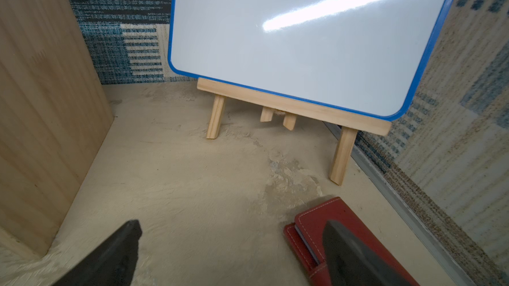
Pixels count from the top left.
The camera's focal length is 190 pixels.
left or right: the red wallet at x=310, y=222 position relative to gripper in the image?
right
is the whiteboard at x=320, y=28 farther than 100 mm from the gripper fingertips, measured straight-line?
Yes
